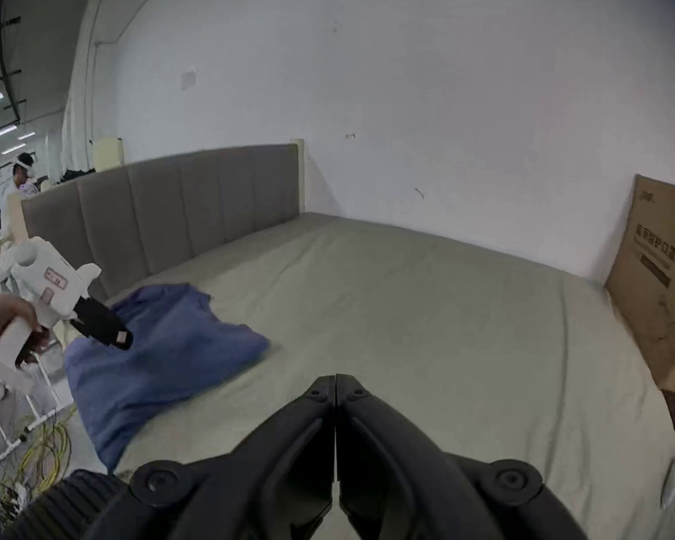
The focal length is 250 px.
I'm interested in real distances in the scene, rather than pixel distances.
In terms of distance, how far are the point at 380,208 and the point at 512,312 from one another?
0.726 metres

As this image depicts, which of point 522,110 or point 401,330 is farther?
point 522,110

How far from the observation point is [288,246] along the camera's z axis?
84.8 cm

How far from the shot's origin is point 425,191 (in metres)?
0.961

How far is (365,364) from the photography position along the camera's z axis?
39.6 cm

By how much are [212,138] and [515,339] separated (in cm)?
185.9

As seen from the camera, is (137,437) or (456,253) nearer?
(137,437)

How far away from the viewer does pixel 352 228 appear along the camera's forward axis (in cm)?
102.5

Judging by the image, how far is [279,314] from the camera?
1.674 feet

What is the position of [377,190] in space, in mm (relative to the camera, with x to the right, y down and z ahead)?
(177, -348, 1062)

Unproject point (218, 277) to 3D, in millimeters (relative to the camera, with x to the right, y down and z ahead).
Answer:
(-329, 20, 644)

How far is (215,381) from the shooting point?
0.347 m

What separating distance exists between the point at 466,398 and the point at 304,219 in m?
1.003

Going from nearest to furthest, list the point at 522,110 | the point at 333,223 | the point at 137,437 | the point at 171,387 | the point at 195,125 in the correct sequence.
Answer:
the point at 137,437
the point at 171,387
the point at 522,110
the point at 333,223
the point at 195,125

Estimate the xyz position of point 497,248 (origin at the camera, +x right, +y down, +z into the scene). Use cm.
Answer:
(65.1, -9.1, 89.3)

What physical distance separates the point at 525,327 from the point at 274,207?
101.9 cm

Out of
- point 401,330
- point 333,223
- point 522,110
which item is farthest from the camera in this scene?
point 333,223

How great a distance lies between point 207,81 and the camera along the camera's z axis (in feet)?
4.040

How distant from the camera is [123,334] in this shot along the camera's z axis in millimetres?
321

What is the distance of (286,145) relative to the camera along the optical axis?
1.041 metres

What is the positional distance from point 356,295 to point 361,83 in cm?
90.9

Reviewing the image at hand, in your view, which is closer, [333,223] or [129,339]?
[129,339]

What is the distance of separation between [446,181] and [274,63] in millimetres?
1055
